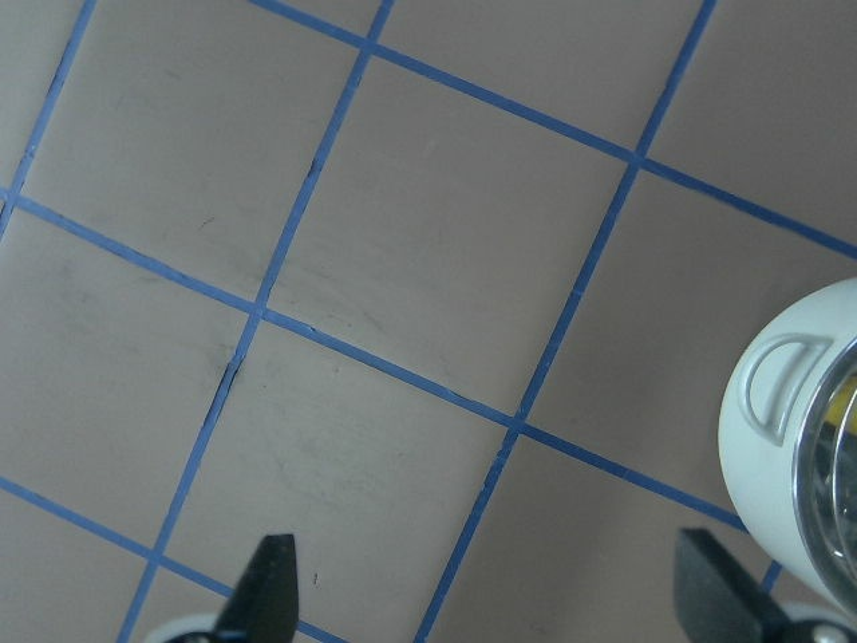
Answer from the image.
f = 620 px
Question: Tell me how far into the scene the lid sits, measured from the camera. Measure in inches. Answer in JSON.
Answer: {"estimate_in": 14.8}

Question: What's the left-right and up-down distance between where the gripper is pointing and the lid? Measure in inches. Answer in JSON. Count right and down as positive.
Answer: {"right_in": 8.9, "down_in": 4.0}

